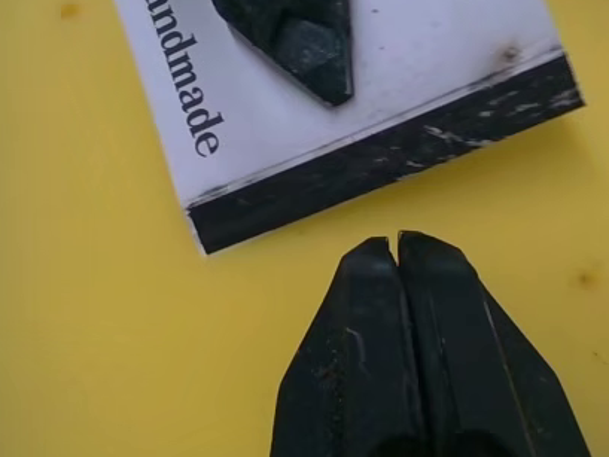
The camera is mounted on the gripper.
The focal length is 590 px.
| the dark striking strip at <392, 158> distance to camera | 11.3 centimeters |
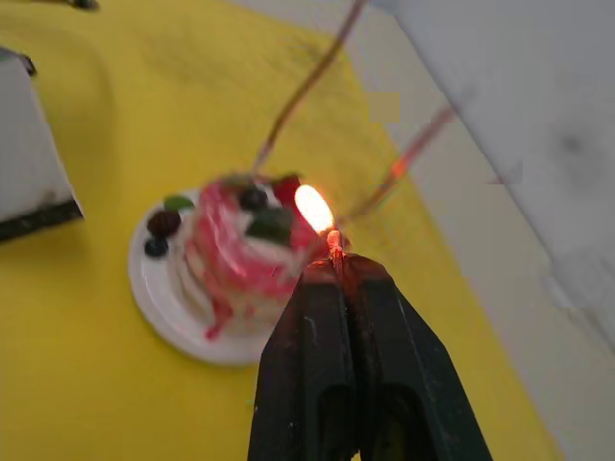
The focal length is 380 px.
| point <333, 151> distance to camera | 40.1 centimeters |
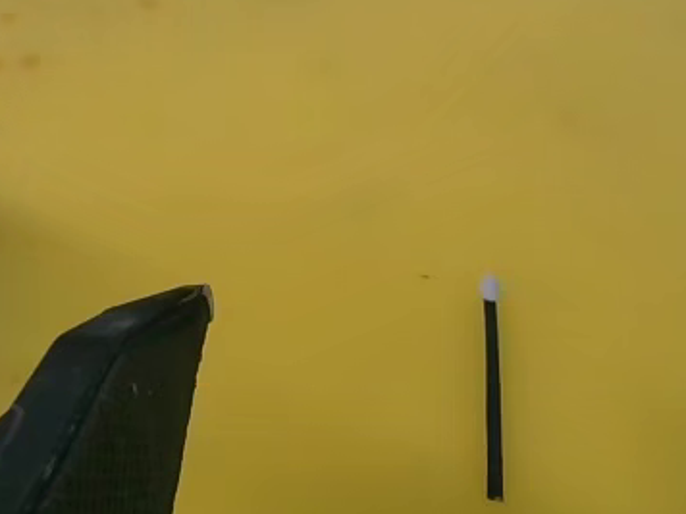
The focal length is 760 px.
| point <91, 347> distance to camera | 7.8 centimeters |
